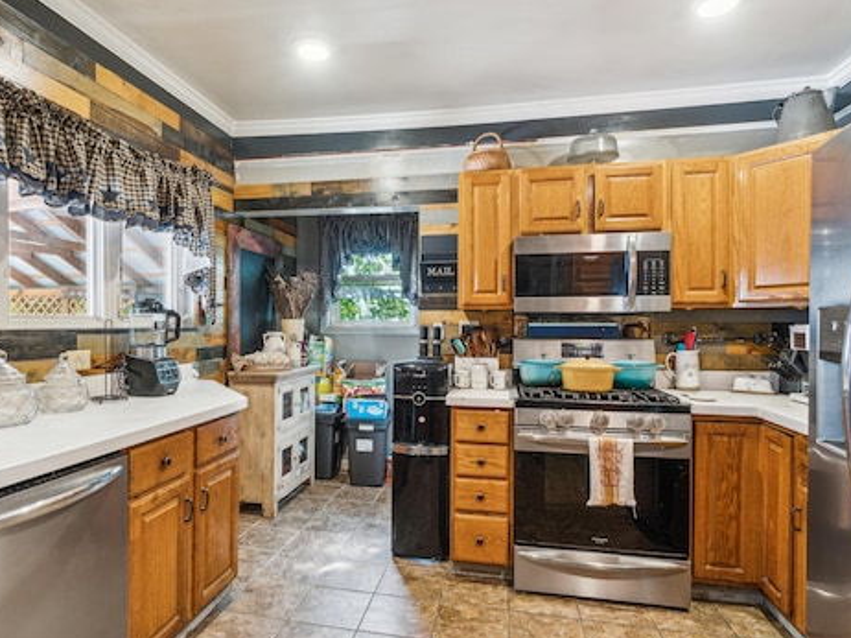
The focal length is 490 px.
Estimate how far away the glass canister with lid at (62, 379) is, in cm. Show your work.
Opposite edges: (63, 352), (62, 413)
True size ≈ 23.2 cm
Size in pixels = √((63 - 62)² + (413 - 352)²) = 61 px
Depth = focal length × true size / size in pixels = 490 × 23.2 / 61 = 186.4 cm
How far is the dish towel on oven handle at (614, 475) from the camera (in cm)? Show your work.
Opposite edges: (611, 435), (611, 507)
True size ≈ 33.6 cm
Size in pixels = 507 - 435 = 72 px
Depth = focal length × true size / size in pixels = 490 × 33.6 / 72 = 228.7 cm
